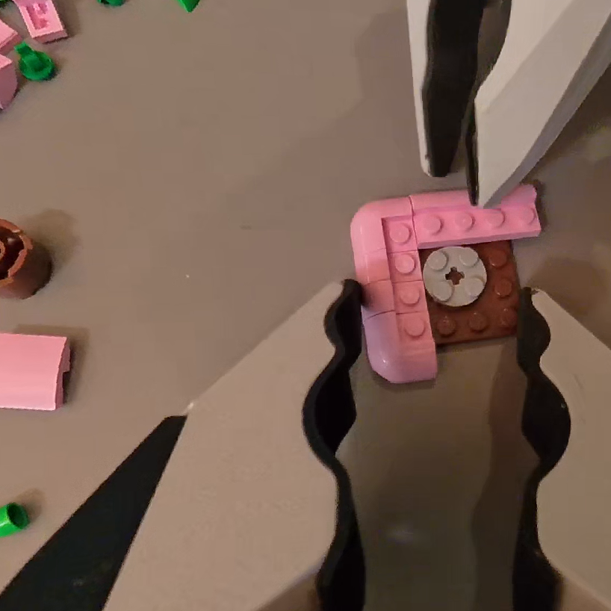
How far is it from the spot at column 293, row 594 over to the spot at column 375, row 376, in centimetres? 8.4
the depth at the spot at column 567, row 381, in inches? 3.7
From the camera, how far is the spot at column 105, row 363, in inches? 6.2
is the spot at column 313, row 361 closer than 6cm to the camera no
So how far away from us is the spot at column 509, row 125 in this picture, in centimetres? 12.5
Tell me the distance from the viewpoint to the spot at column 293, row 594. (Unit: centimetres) 6.7
